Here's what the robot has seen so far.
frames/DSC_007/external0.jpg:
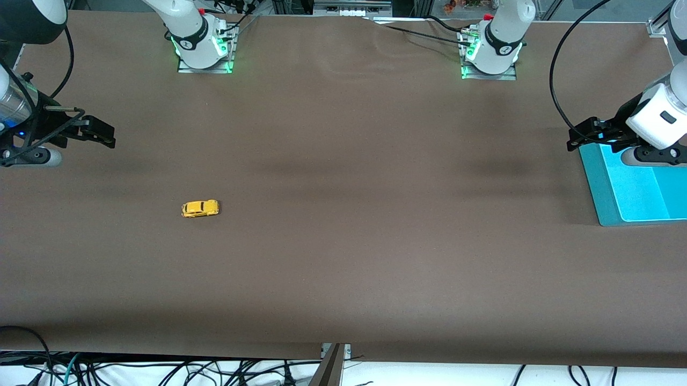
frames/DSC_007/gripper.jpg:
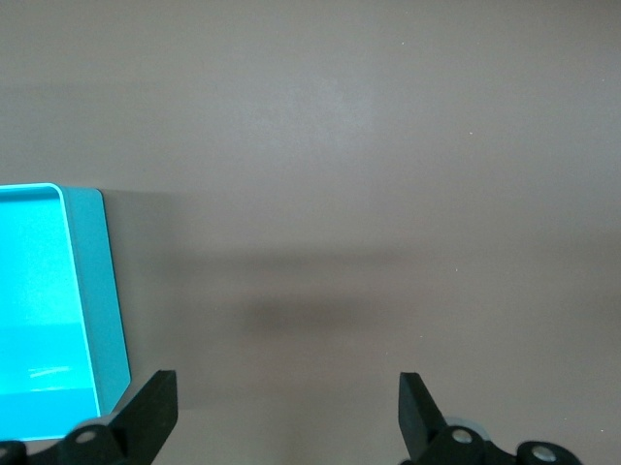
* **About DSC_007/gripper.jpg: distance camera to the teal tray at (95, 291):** 48.7 cm
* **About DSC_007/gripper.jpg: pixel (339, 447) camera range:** 59.8 cm
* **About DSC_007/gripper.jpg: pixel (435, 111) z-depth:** 51.3 cm
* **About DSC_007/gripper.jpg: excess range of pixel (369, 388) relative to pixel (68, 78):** 8.3 cm
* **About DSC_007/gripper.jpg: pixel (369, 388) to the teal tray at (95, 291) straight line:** 41.7 cm
